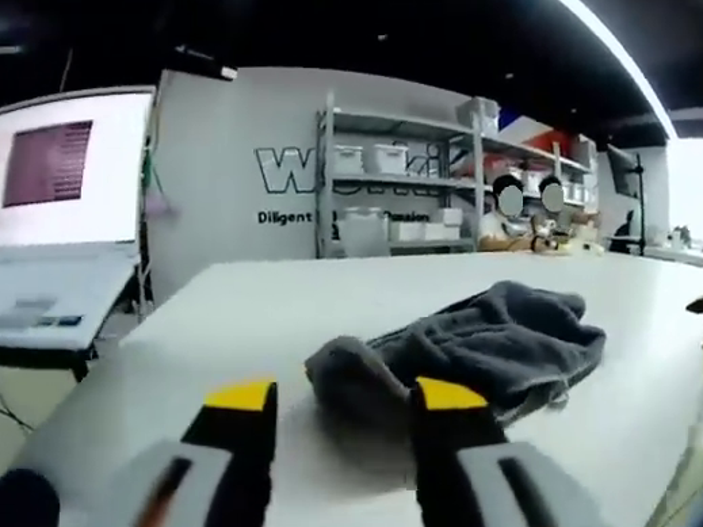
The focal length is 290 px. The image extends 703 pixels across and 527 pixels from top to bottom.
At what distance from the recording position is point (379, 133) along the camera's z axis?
9.029ft

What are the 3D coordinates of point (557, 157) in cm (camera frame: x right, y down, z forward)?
(275.3, -138.5, 287.3)

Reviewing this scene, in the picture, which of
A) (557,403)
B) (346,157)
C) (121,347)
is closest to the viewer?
(557,403)

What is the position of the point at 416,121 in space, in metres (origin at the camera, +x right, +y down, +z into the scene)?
(0.593, -1.296, 2.325)

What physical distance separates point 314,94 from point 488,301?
2894 mm

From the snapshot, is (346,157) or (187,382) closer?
(187,382)

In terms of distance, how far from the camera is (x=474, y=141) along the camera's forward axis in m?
2.444

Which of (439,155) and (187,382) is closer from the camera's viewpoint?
(187,382)

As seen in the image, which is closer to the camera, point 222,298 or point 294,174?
point 222,298

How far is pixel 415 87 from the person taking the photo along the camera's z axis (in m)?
2.862

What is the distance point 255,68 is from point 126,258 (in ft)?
9.656

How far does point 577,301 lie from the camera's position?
33.0 cm

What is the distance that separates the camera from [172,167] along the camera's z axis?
219.5 cm

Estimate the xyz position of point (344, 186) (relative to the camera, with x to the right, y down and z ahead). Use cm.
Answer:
(-7.0, -77.5, 279.2)

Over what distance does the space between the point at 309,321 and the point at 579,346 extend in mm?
425

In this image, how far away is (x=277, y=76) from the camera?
94.40 inches

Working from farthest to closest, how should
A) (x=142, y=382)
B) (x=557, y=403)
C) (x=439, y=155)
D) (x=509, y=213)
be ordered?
(x=439, y=155)
(x=509, y=213)
(x=142, y=382)
(x=557, y=403)

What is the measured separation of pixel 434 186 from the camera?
307.6 cm

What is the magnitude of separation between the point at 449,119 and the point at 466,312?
3424 mm

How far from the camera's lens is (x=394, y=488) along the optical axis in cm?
15.1

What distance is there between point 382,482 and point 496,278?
0.755 metres

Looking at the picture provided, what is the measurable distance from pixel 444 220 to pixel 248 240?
1888mm

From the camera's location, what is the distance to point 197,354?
34.0 cm
